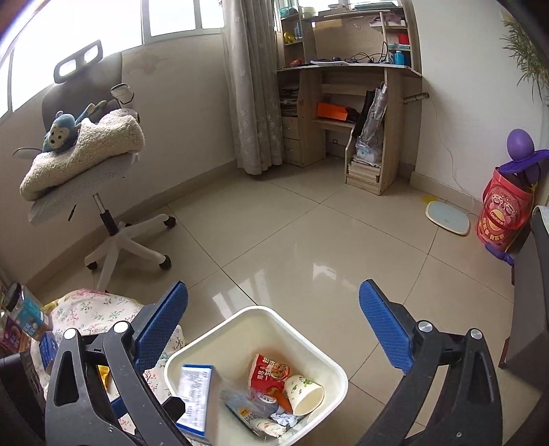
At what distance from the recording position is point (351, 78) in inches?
42.43

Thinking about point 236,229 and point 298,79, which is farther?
point 298,79

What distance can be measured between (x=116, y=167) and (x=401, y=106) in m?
1.37

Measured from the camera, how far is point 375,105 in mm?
792

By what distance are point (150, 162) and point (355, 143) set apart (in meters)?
1.21

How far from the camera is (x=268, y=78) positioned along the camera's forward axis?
3.510ft

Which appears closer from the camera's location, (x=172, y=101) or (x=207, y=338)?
(x=207, y=338)

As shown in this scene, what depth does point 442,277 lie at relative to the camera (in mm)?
594

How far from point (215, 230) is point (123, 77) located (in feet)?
3.47

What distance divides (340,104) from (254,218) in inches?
39.63

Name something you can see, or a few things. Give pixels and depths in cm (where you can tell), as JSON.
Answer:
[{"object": "paper cup", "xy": [305, 395], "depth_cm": 31.2}, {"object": "red bucket", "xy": [504, 213]}, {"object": "red wrapper", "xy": [269, 376], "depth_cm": 39.1}, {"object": "office chair", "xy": [109, 222], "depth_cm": 72.7}, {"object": "box", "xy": [196, 395]}, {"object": "wooden shelf desk", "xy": [360, 113]}]

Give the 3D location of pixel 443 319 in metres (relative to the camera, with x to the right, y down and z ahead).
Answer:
(0.547, 0.309, 0.468)

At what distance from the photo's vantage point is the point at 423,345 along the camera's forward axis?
52 mm

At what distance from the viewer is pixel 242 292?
690 mm

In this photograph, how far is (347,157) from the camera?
1123mm

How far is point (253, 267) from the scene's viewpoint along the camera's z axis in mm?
776

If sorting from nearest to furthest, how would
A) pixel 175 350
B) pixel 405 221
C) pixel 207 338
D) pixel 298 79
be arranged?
pixel 207 338 → pixel 175 350 → pixel 405 221 → pixel 298 79

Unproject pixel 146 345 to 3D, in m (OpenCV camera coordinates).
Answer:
(-0.050, 0.047, 0.061)
